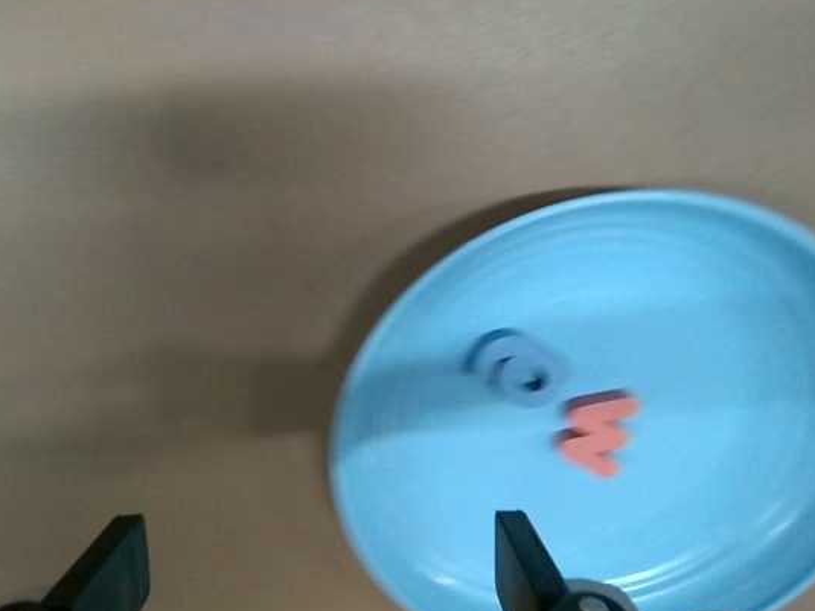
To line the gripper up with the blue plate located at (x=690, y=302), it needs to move 12.8 cm to the right.
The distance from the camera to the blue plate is 20.8 cm.
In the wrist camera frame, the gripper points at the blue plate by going up.
